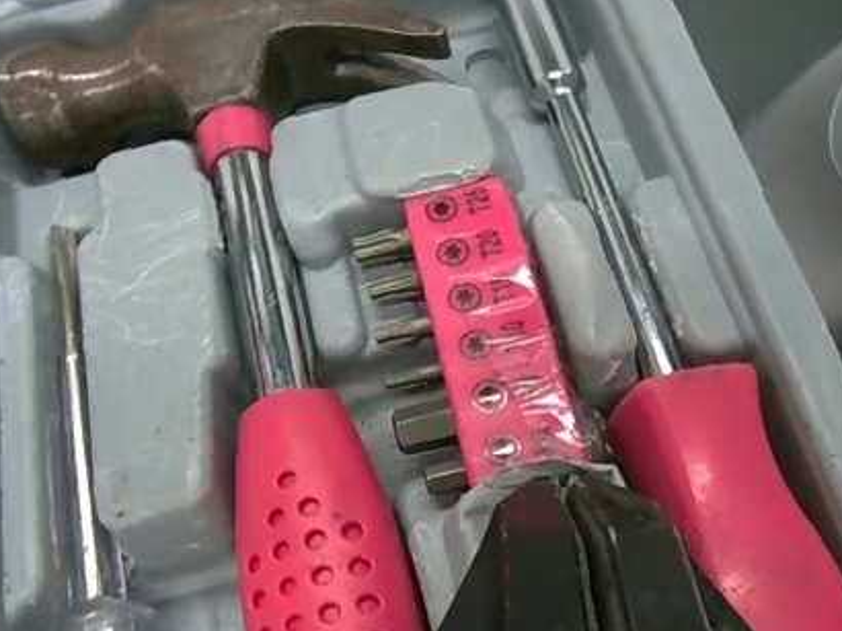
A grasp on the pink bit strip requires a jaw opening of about 1.6 centimeters.
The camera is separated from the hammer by 11.4 centimeters.
